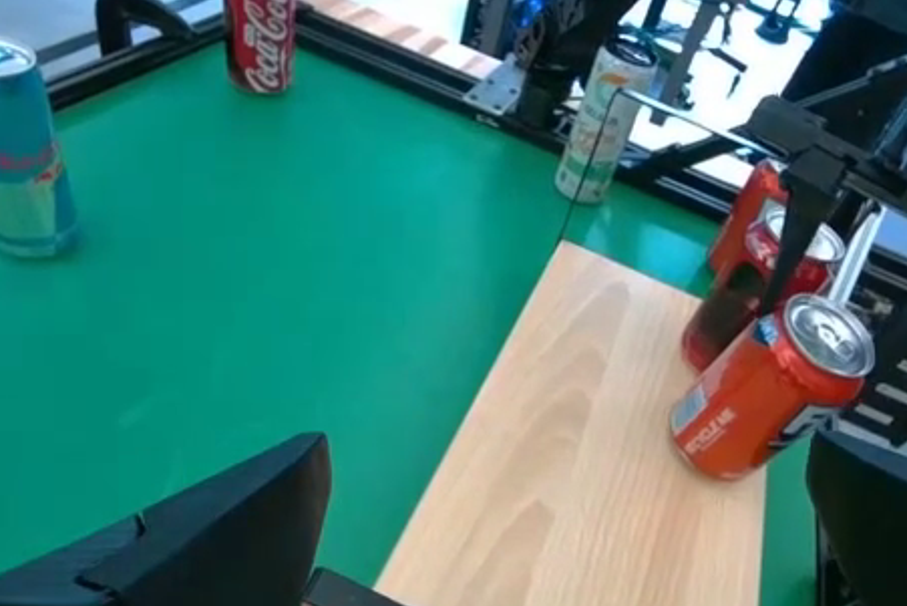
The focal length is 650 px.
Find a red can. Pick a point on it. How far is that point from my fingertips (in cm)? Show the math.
Where the fingertips would meet: pixel (570, 461), depth ≈ 11.0 cm
Red can: pixel (266, 69), depth ≈ 69.5 cm
Ahead = object depth − fingertip depth = 69.5 − 11.0 = 58.5 cm
Right of the fingertips ≈ -27.2 cm
Down from the fingertips ≈ -31.8 cm
Distance = √(ahead² + right² + down²) = √(58.5² + (-27.2)² + (-31.8)²) = 71.9 cm
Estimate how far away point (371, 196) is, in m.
0.61
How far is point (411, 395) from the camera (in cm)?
45.8
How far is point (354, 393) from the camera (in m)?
0.45
